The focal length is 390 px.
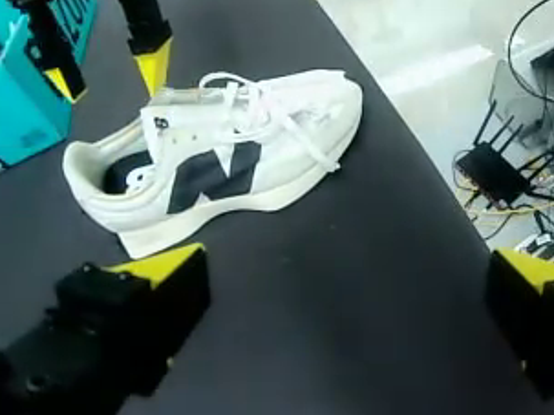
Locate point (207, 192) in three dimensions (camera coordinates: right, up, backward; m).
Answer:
(-0.061, 0.011, -0.334)

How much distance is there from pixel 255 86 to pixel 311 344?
0.728 feet

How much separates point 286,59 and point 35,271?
1.362 ft

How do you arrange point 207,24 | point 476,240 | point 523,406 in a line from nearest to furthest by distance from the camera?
point 523,406, point 476,240, point 207,24

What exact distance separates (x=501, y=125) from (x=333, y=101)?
3.002 feet

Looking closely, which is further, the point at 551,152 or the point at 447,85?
the point at 447,85

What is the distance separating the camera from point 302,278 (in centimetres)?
33.0

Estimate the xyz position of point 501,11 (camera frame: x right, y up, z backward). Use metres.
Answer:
(1.042, 0.880, -1.399)

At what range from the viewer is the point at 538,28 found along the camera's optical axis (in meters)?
1.299

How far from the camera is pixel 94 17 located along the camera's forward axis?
0.650 meters

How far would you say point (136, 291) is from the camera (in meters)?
0.077

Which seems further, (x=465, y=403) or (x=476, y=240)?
(x=476, y=240)

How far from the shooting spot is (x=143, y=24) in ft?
0.779

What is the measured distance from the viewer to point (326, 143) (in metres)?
0.334

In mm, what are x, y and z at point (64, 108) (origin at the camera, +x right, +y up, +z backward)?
(-318, 124, -495)

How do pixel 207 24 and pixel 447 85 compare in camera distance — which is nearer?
pixel 207 24

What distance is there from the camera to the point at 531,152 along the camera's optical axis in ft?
3.093

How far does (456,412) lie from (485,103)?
1257mm

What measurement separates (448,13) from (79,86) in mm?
1695

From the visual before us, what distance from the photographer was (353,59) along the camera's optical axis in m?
0.429

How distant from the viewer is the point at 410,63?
137.9 centimetres

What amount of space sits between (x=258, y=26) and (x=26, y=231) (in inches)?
16.98

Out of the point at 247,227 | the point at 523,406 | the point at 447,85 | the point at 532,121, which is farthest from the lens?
the point at 447,85
